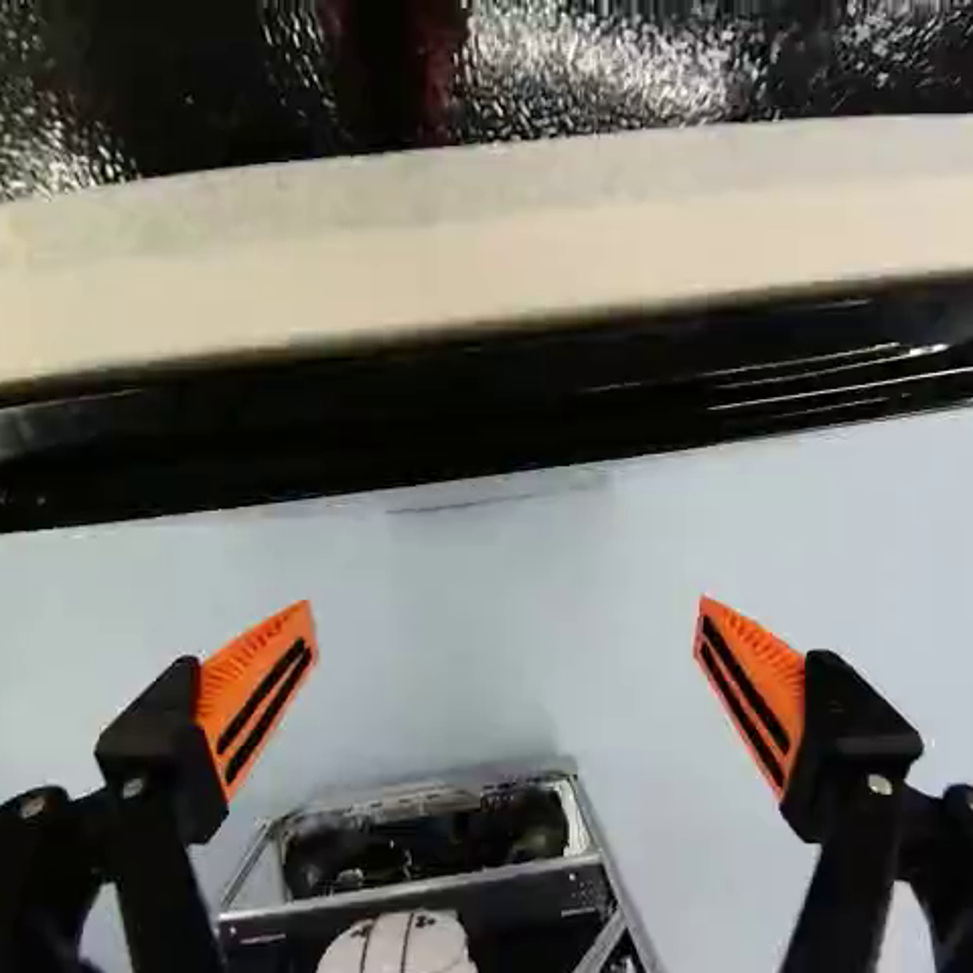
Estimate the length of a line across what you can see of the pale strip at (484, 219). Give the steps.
Physical size ≈ 5.4 cm
Edges: (476, 147), (497, 328)
Apparent size = √((497 - 476)² + (328 - 147)²) = 182 px
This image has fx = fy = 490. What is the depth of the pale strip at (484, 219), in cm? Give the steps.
Distance from the camera = focal length × physical size / apparent size = 490 × 5.4 / 182 = 14.5 cm
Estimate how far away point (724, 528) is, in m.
0.970
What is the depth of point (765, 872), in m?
0.953
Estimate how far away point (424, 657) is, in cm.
90.8
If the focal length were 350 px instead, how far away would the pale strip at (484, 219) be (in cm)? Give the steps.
Distance from the camera = focal length × physical size / apparent size = 350 × 5.4 / 182 = 10.4 cm
